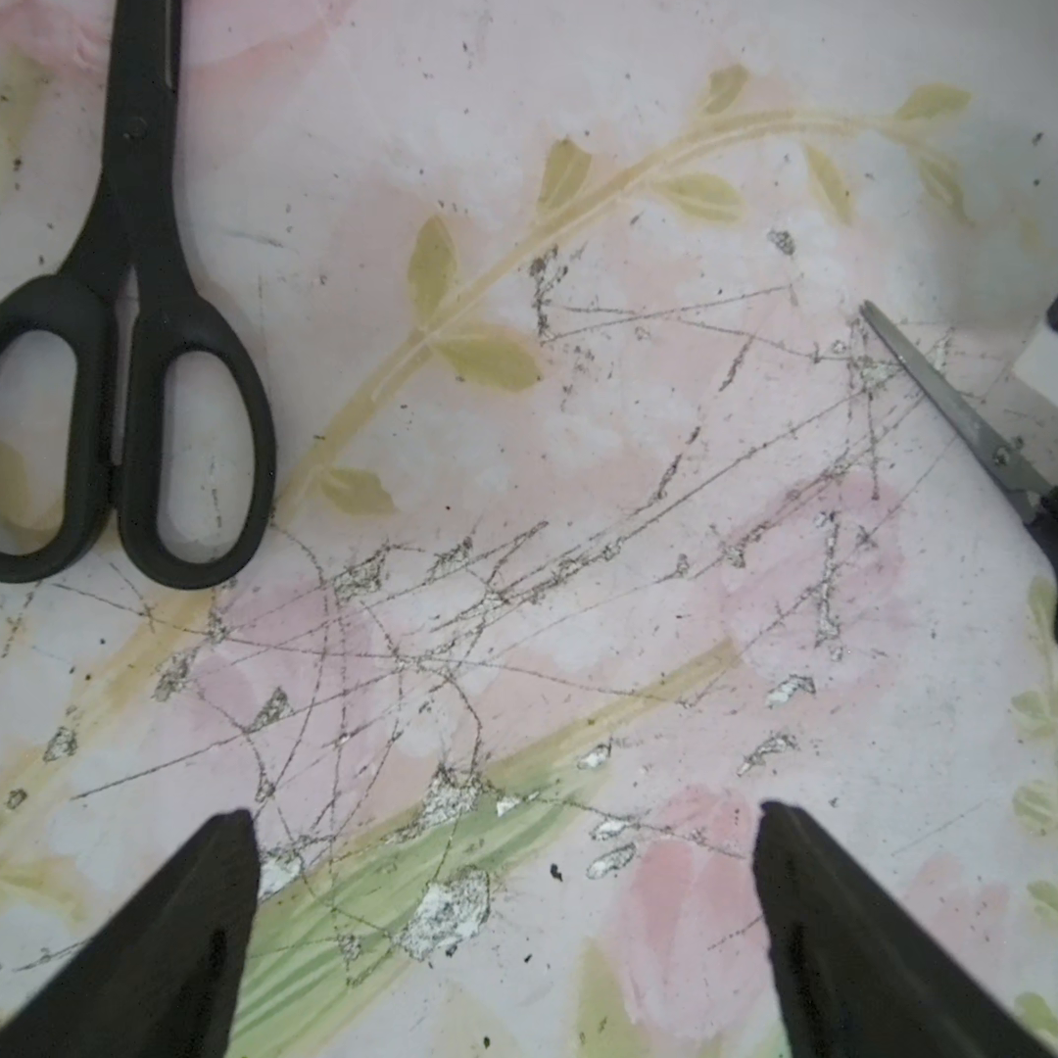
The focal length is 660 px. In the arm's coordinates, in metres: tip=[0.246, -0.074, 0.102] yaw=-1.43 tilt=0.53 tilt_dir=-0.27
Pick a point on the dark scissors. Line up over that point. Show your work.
Dark scissors: pixel (129, 235)
Spot straight below the gripper: (433, 679)
Error right in the image ≈ -0.071 m
Error up in the image ≈ 0.103 m
Image right, in the arm's axes = (cos(yaw), sin(yaw)) = (cos(-1.43), sin(-1.43)) = (0.140, -0.990)
Image up, in the arm's axes = (-sin(yaw), cos(yaw)) = (0.990, 0.140)
Move = error right × image right + error up × image up = -0.071 × (0.140, -0.990) + 0.103 × (0.990, 0.140) = (0.092, 0.085) m
New position = tip + move = (0.246, -0.074) + (0.092, 0.085) = (0.338, 0.011) m
Length of the move = √(0.092² + 0.085²) = 0.125 m
Lined up before the move (within 0.02 m)? 0.125 ≥ 0.02, so no
